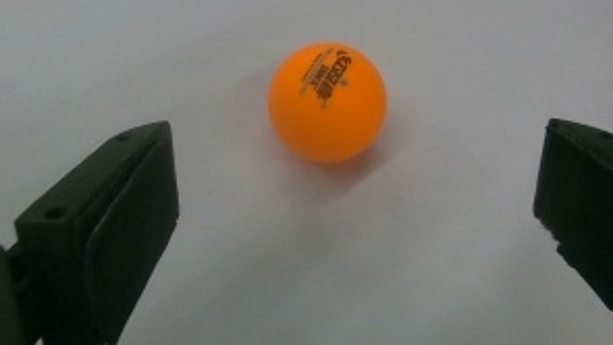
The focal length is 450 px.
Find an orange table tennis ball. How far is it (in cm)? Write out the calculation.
Pixel: (329, 102)
Edge pixels: (327, 42), (327, 161)
Size in the image = 161 − 42 = 119 px
True size ≈ 3.8 cm
Distance = focal length × true size / size in the image = 450 × 3.8 / 119 = 14.4 cm
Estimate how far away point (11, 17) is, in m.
0.189
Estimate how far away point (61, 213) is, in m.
0.067
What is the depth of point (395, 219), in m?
0.155
